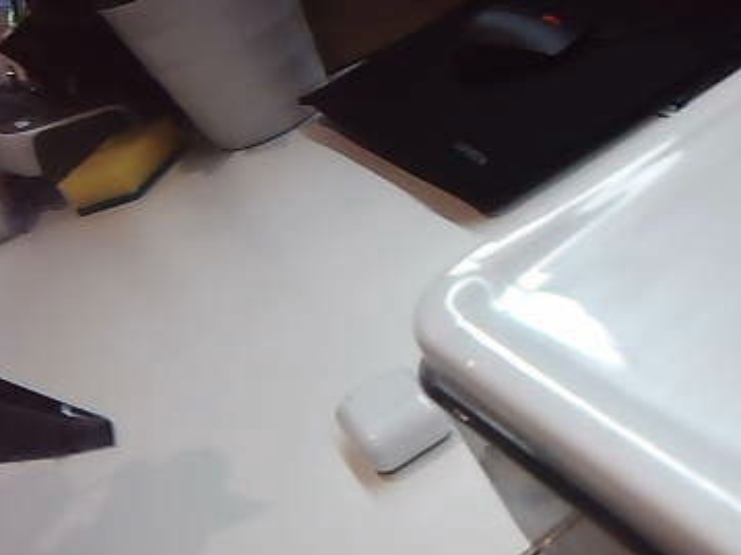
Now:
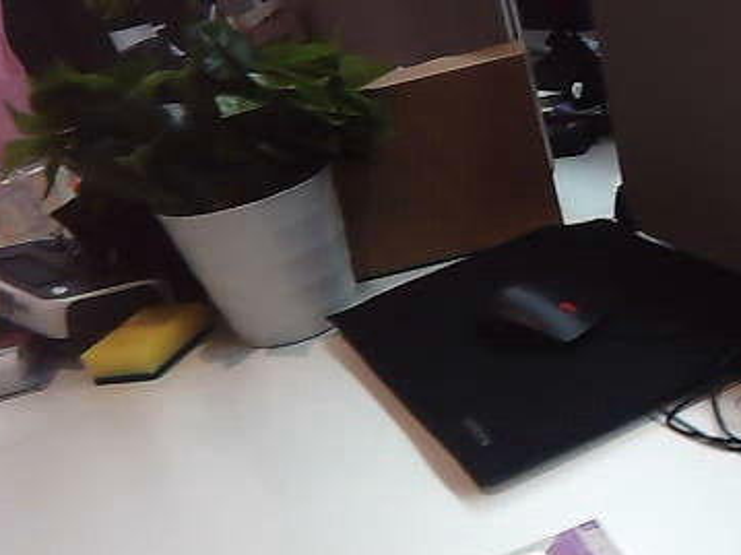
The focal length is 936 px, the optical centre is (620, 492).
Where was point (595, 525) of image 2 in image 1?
hidden
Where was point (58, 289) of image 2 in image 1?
[21, 123]
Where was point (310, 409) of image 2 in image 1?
[298, 188]
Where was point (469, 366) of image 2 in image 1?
[454, 103]
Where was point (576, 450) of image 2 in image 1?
[581, 159]
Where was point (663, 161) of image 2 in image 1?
out of view
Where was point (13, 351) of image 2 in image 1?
out of view
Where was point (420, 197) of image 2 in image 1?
out of view
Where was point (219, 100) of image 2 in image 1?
out of view
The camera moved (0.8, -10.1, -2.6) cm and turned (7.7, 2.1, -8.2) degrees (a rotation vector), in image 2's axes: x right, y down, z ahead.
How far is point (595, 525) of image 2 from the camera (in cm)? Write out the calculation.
In image 1: hidden, so can't triangulate
Depth by eye: about 50.9 cm
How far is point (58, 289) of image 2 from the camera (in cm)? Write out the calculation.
In image 1: (21, 123)
Lens distortion: small
With the camera's turn undone = (21, 123) rotated by (-7.7, -2.1, 8.2) degrees = (51, 174)
Parallax in y = 174 - 289 = -115 px
Pixels from centre = 174 - 492 = -318 px
Depth = (focal length * move down - pixels from centre * move ahead) / parallax = (936 * (-10.1) - (-318) * (-2.6)) / (-115) = (-9453.6 - 826.8) / (-115) = -10280.4 / (-115) = 89.4 cm
